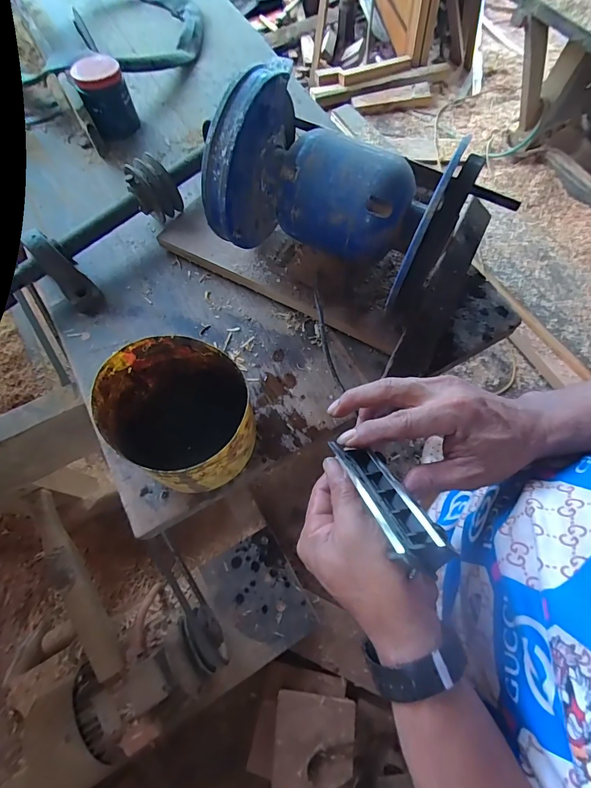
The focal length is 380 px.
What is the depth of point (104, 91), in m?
0.708
